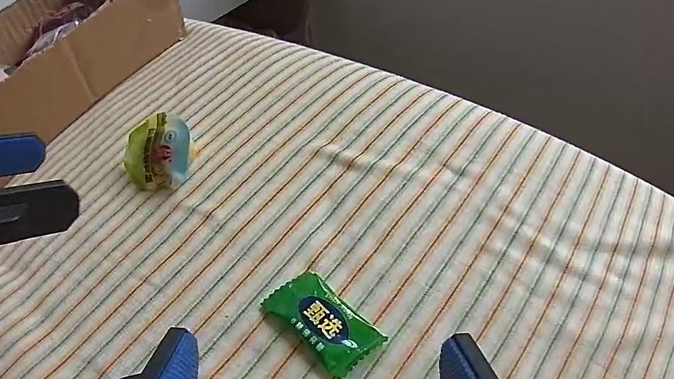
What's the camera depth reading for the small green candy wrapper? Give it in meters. Approximately 0.163 m.
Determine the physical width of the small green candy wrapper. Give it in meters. Approximately 0.021 m.
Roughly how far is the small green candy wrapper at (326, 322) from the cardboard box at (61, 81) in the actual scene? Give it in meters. Approximately 0.227 m.
